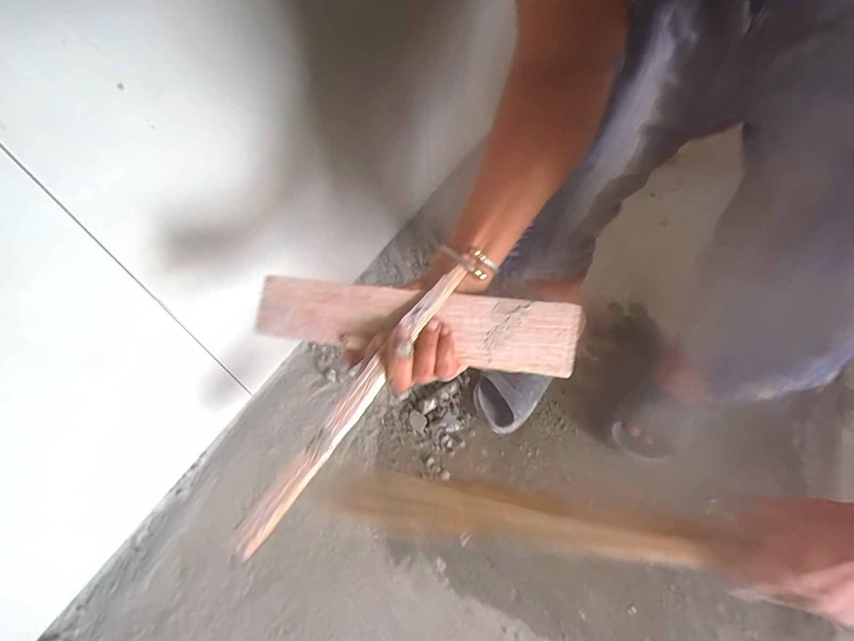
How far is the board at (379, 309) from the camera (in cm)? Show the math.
Edge pixels: (258, 307), (576, 342)
Physical span ≈ 27.0 cm
Apparent span = √((576 − 258)² + (342 − 307)²) = 320 px
Focal length ≈ 400 px
Distance = focal length × physical span / apparent span = 400 × 27.0 / 320 = 33.8 cm
